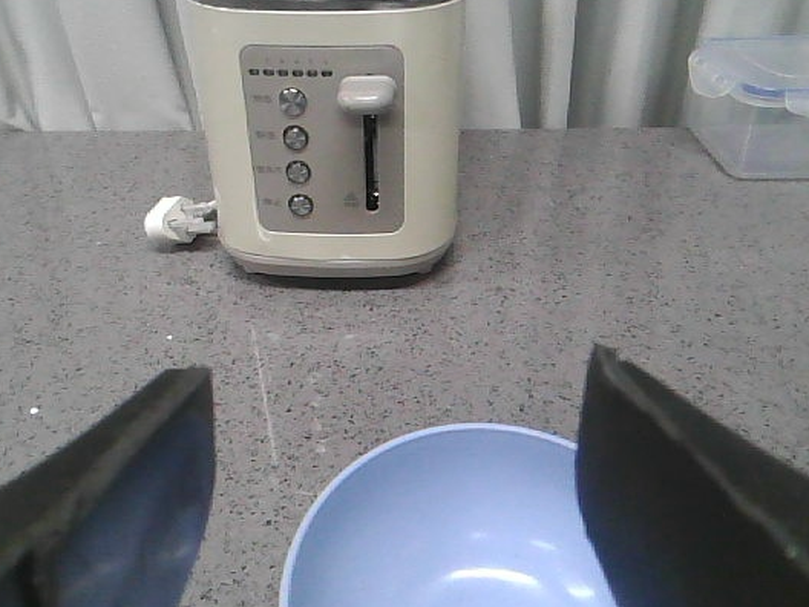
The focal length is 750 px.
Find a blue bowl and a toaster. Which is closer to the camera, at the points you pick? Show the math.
Blue bowl: at (448, 532), depth ≈ 28.9 cm
Toaster: at (325, 22), depth ≈ 36.9 cm
Depths: 28.9 < 36.9
Closer to the camera: blue bowl
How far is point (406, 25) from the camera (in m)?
0.372
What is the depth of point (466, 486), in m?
0.291
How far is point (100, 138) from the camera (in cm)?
66.2
